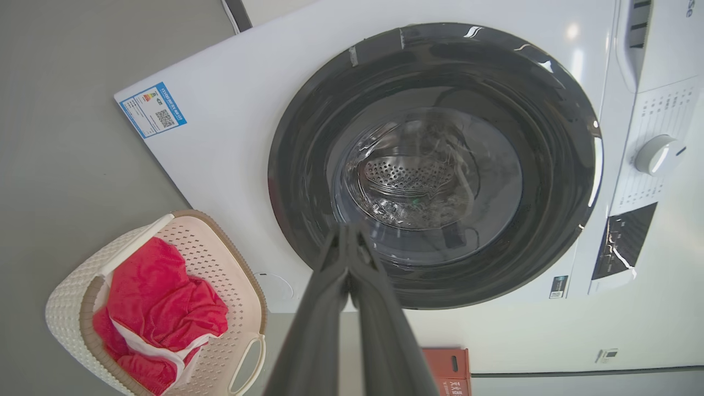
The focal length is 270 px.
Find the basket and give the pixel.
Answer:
<218, 258>
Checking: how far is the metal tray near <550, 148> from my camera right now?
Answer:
I don't see a metal tray.
